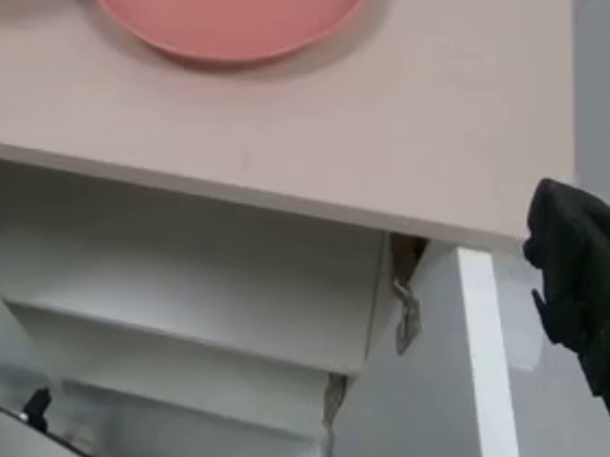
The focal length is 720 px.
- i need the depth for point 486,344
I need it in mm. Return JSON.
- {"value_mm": 337}
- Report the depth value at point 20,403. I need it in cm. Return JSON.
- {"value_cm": 99.6}
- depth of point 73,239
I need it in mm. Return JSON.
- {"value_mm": 701}
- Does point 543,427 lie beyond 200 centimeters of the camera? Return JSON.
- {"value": false}
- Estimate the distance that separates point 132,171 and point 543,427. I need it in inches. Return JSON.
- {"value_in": 33.1}
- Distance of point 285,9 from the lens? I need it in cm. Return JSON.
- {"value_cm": 38.8}
